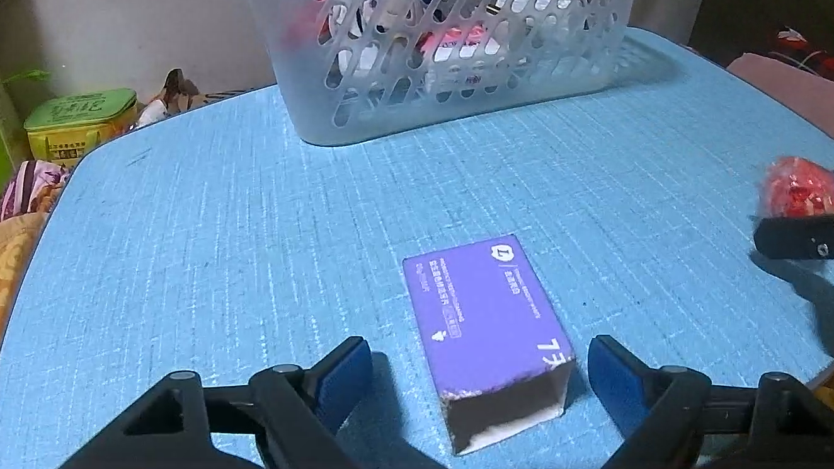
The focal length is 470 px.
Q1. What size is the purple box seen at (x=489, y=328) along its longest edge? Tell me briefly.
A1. 0.062 m, roughly.

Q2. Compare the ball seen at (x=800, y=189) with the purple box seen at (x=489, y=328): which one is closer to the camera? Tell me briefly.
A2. Looks like the purple box.

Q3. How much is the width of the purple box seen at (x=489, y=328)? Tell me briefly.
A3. Somewhere near 0.039 m.

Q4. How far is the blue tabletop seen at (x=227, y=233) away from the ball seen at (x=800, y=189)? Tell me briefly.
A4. It's about 0.280 m.

